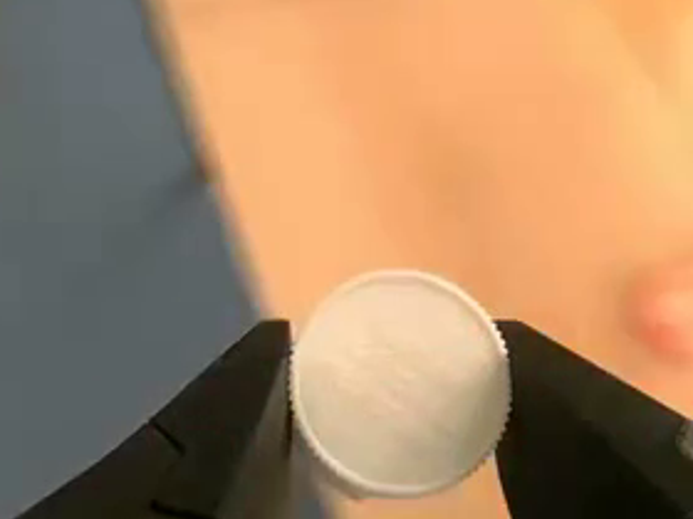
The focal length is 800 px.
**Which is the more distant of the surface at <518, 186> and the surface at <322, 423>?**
surface at <518, 186>

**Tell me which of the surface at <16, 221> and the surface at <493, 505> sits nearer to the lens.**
surface at <493, 505>

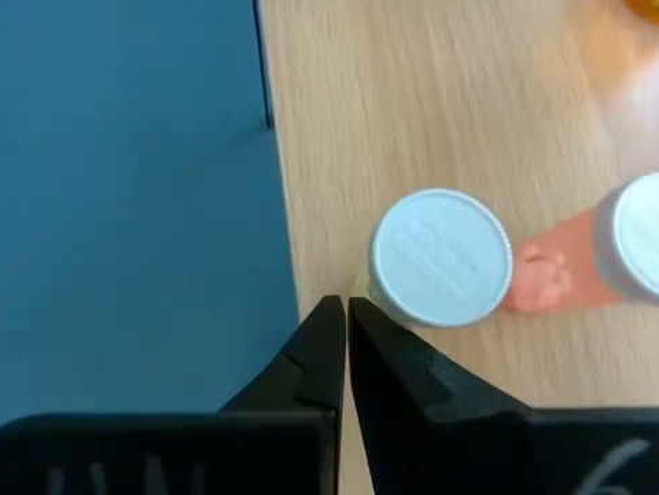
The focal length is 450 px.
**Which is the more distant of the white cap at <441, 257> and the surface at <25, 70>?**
surface at <25, 70>

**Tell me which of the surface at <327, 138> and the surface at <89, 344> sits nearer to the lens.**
surface at <327, 138>

